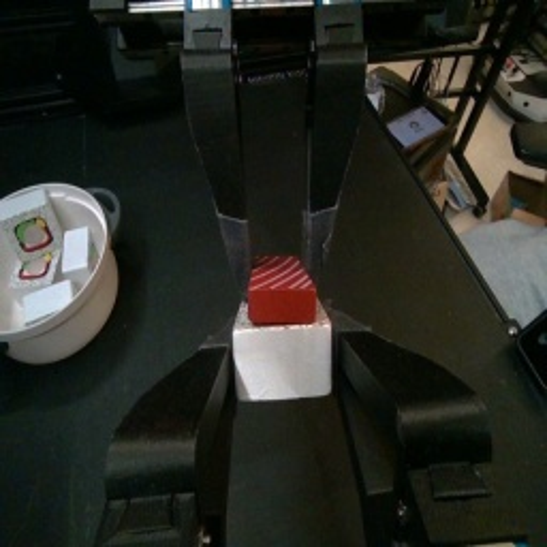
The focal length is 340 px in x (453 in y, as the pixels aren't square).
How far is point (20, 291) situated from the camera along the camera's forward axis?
0.298m

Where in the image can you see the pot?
(65, 302)

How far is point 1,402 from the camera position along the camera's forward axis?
275mm

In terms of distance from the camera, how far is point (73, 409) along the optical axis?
0.905 feet

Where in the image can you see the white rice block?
(278, 362)
